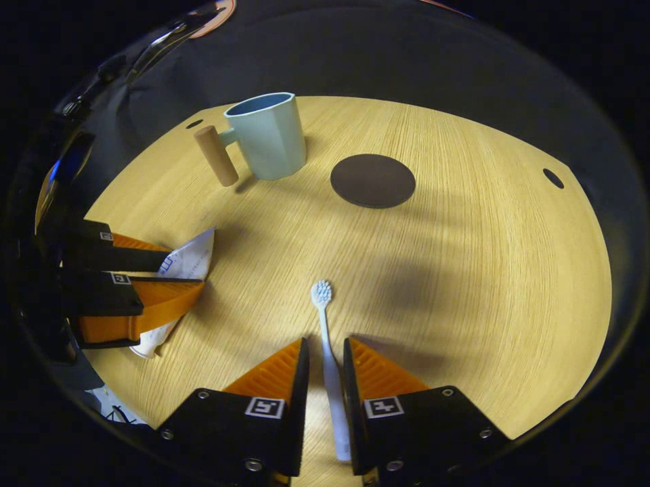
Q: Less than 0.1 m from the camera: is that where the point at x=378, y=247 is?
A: no
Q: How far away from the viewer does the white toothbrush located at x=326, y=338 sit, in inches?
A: 5.1 in
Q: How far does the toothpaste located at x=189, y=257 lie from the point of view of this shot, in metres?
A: 0.156 m
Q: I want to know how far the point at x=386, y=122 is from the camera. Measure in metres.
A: 0.273 m
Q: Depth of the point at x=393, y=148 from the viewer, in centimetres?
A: 23.2 cm
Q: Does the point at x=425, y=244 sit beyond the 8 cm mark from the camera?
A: yes
